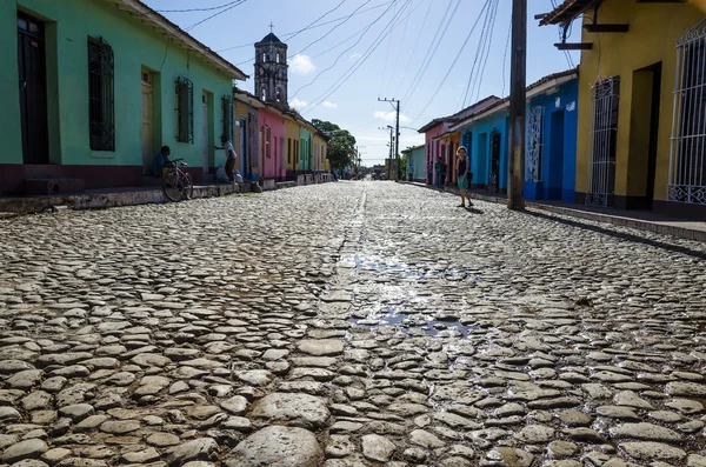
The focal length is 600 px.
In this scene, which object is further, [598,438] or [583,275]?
[583,275]

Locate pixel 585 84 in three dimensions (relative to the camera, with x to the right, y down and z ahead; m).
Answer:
(5.55, -3.57, 14.32)

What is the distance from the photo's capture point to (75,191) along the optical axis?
10523 millimetres

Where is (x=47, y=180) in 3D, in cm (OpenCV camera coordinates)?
(-487, -85, 956)

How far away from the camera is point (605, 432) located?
6.70 feet

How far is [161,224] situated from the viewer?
830cm

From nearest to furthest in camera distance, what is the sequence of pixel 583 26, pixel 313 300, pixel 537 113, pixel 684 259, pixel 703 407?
1. pixel 703 407
2. pixel 313 300
3. pixel 684 259
4. pixel 583 26
5. pixel 537 113

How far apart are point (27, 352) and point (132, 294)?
1.23 m

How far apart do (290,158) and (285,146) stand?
231cm

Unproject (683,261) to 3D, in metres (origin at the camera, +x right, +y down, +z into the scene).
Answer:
(3.25, 0.28, 5.90)

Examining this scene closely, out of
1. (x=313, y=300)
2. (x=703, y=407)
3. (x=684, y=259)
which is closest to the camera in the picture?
(x=703, y=407)

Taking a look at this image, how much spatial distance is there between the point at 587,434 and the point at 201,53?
55.7ft

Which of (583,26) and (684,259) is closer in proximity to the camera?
(684,259)

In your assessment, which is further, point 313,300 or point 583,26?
point 583,26

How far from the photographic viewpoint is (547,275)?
5.04 metres

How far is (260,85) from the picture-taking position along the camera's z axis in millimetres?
43375

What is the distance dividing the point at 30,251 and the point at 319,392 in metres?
4.31

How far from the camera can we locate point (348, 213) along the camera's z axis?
11.8 metres

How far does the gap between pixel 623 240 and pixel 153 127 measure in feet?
38.1

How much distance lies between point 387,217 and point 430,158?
31170 millimetres

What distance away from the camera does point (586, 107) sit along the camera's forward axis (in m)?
14.2

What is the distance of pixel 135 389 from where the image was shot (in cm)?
232

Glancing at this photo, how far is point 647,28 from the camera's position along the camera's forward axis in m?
11.3
